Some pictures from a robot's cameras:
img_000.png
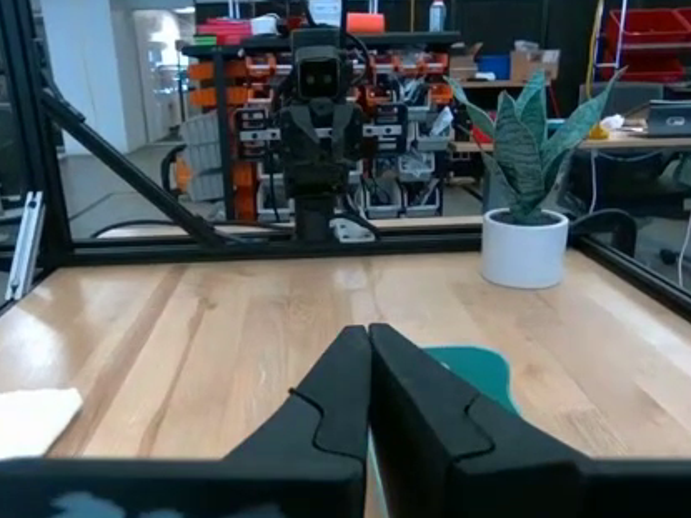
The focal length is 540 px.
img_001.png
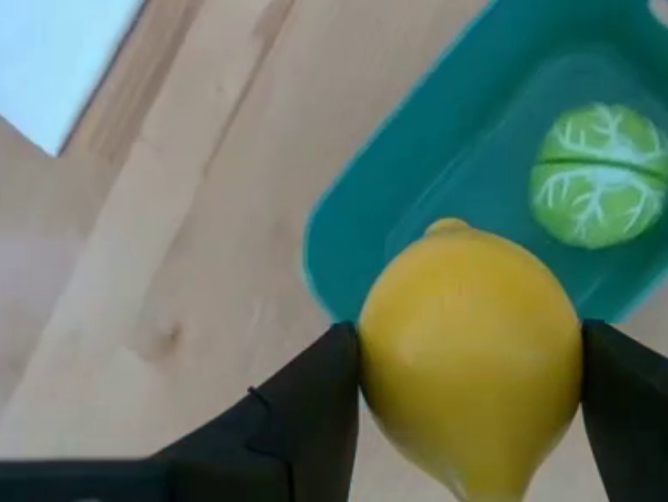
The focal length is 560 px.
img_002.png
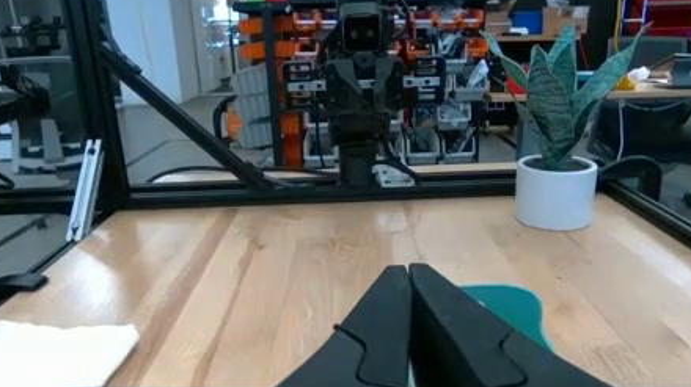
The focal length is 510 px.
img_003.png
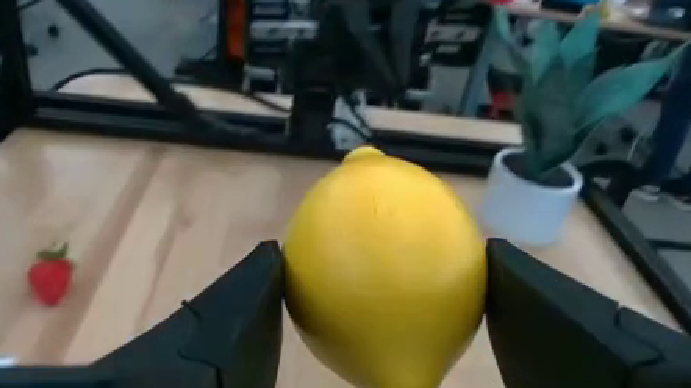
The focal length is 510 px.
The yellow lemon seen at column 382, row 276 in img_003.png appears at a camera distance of 9 centimetres.
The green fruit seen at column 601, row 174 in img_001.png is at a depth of 17 centimetres.
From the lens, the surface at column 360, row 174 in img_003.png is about 10 centimetres away.
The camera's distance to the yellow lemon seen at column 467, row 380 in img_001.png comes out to 9 centimetres.
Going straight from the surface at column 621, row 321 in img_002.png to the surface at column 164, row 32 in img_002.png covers 517 centimetres.
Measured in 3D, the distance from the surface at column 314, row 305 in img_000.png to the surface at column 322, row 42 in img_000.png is 30 centimetres.
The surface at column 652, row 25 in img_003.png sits 222 centimetres from the camera.
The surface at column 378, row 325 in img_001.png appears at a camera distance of 10 centimetres.
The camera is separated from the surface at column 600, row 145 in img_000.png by 233 centimetres.
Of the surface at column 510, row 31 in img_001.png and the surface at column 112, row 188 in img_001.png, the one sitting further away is the surface at column 112, row 188 in img_001.png.
